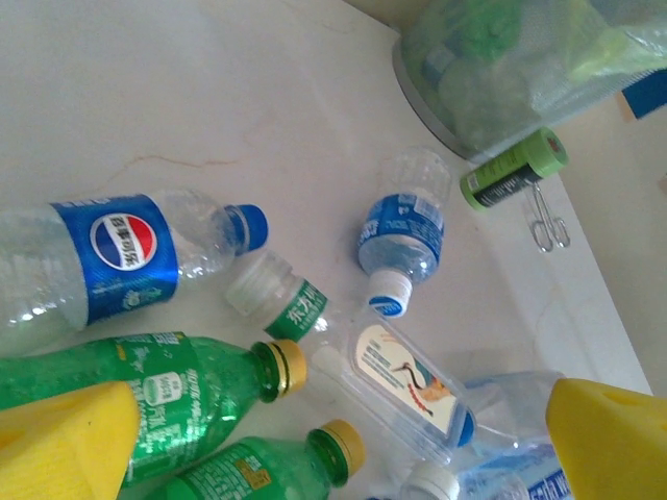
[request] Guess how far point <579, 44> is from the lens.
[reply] 36.9 centimeters
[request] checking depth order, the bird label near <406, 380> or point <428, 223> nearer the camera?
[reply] the bird label near <406, 380>
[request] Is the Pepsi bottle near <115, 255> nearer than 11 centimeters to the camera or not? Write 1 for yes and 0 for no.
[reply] 0
